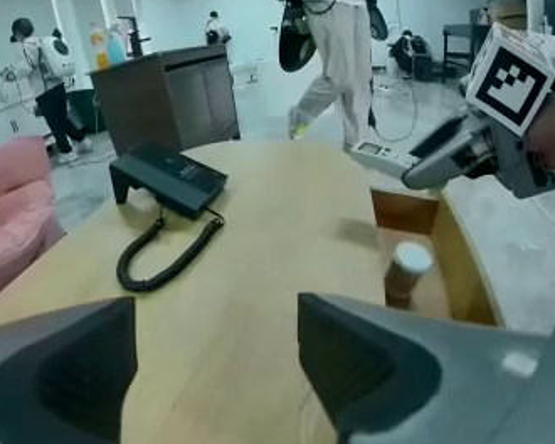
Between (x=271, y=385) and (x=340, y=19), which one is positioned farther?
(x=340, y=19)

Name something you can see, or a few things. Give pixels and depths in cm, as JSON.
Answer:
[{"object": "table", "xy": [253, 261], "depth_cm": 32.1}]

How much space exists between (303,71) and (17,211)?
2355 mm

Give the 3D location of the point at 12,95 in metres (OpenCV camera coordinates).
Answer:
(-3.033, -1.388, 1.682)

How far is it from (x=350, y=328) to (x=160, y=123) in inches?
45.70

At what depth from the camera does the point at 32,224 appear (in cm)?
47.4

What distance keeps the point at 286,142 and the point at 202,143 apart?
77.5cm

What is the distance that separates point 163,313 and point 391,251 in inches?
15.98

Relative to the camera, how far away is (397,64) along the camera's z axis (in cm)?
367.0

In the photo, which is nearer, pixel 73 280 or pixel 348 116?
pixel 73 280

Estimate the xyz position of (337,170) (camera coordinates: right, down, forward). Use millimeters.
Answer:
(118, -97, 496)

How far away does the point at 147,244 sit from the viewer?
0.345 m

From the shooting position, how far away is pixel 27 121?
1.732 meters

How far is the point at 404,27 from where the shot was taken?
3819 millimetres

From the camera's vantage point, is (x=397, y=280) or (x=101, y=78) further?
(x=101, y=78)

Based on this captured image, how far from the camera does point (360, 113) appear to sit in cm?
135.3

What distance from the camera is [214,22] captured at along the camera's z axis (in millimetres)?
4027

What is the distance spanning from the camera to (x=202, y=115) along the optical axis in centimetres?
120.7
